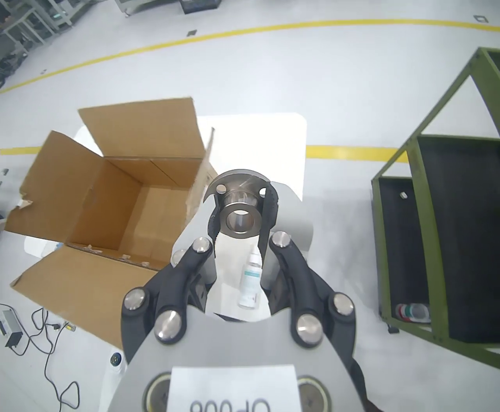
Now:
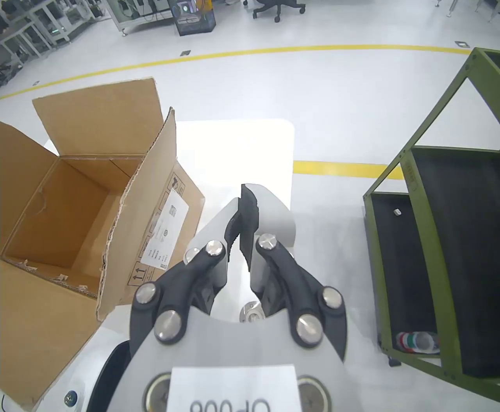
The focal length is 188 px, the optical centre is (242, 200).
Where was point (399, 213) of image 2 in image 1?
[405, 196]
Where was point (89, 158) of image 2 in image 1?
[131, 159]
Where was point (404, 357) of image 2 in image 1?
[401, 325]
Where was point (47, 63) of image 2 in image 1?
[52, 49]
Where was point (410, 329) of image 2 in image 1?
[408, 301]
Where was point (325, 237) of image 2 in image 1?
[334, 219]
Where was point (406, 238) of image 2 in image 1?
[409, 220]
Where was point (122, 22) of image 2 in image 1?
[124, 2]
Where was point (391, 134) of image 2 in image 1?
[403, 116]
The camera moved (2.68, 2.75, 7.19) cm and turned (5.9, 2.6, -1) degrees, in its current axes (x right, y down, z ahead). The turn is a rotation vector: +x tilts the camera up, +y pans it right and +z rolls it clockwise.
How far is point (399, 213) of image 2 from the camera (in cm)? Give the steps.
Match in image 1: (405, 196)
Lens distortion: too large to triangulate
Depth ≈ 83.1 cm
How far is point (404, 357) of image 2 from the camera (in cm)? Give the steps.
Match in image 1: (401, 325)
Lens distortion: too large to triangulate
Depth ≈ 53.5 cm
